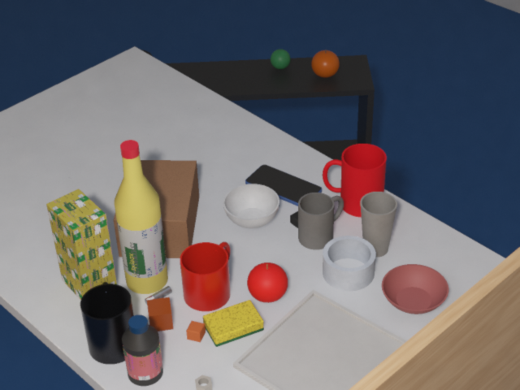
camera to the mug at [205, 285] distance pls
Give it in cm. 173cm
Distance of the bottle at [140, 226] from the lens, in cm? 171cm
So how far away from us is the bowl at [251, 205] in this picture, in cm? 198cm
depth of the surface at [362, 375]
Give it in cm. 165cm
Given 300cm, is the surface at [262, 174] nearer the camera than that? yes
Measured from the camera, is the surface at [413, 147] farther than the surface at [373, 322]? yes
